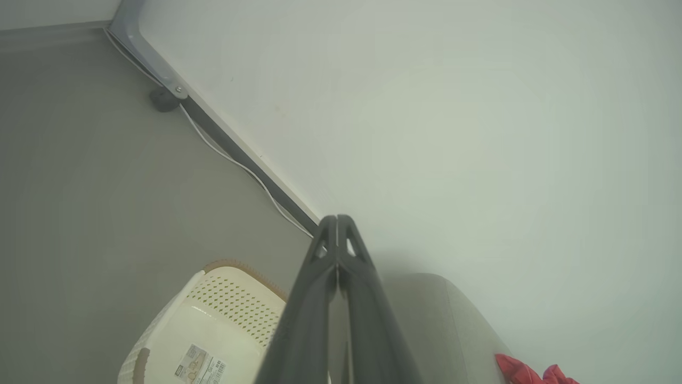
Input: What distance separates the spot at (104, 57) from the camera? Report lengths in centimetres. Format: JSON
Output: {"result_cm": 57.3}
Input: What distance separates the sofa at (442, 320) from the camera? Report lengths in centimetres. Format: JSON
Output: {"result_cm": 61.5}
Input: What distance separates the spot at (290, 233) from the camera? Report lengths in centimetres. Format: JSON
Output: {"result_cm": 80.5}
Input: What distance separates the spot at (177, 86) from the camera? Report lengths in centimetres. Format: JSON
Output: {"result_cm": 62.9}
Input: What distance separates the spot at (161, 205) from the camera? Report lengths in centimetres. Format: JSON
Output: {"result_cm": 52.9}
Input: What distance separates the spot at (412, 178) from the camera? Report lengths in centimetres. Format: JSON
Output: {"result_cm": 71.7}
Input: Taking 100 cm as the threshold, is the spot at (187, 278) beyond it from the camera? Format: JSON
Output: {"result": false}
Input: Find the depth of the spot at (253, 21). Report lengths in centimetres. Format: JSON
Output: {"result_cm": 55.6}
